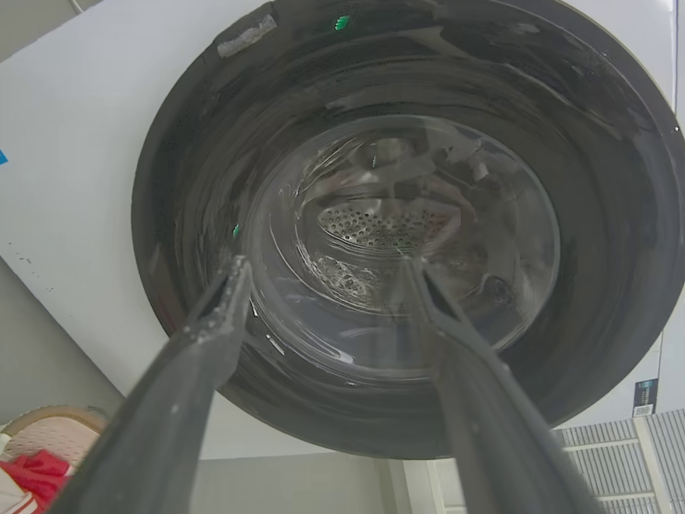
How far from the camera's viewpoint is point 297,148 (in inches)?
12.83

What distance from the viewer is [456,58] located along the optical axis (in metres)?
0.26

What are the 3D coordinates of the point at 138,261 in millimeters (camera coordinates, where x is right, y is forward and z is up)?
(-206, 381, -4)

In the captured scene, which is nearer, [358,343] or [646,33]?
[646,33]

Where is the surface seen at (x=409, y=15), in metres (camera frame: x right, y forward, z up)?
(0.046, 0.249, 0.164)

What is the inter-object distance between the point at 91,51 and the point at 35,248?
270 millimetres

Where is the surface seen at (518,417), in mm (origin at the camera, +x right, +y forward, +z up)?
(28, 62, -26)

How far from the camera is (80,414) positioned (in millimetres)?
382

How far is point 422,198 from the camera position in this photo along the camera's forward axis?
1.293ft

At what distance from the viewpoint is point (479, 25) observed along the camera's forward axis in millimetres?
247

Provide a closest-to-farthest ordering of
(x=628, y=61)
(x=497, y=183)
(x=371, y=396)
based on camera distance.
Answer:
1. (x=628, y=61)
2. (x=497, y=183)
3. (x=371, y=396)

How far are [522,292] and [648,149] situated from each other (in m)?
0.17

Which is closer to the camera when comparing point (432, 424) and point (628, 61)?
point (628, 61)

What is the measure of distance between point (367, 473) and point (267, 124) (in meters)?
1.42

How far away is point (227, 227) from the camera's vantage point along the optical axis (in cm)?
36.7

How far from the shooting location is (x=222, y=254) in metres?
0.38

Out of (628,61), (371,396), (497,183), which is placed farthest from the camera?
(371,396)

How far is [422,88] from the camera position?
278 mm

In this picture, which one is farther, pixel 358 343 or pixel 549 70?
pixel 358 343

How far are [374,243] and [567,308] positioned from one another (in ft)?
0.66

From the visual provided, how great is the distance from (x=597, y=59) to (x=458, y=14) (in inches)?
3.84

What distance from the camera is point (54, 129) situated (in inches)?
14.40

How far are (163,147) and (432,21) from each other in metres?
0.24
